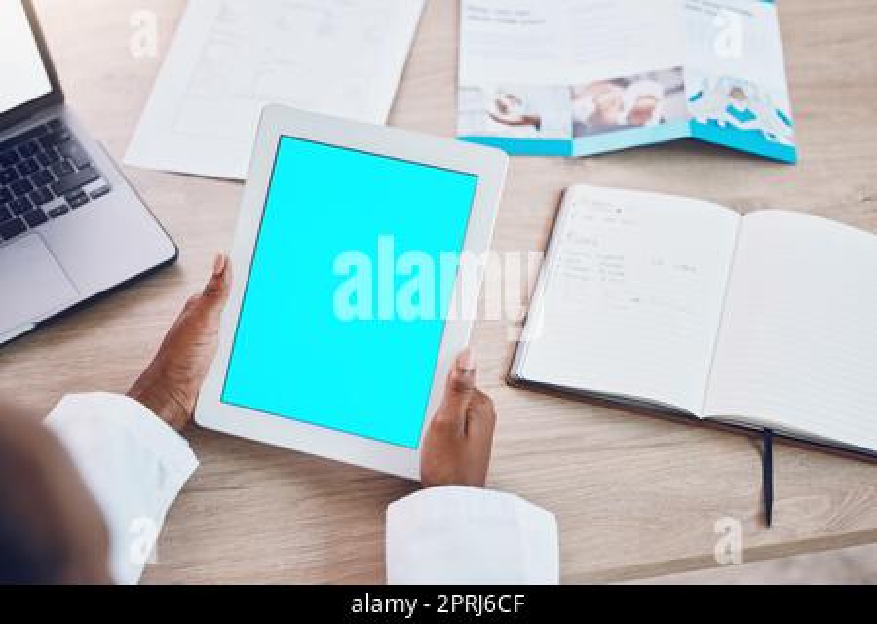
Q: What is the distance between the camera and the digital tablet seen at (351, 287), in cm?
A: 95.9 centimeters
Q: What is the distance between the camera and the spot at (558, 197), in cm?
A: 107.9 centimeters
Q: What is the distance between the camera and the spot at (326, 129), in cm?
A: 95.7 centimeters
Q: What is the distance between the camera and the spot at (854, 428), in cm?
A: 97.7 centimeters
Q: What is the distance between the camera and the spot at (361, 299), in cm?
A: 95.9 centimeters
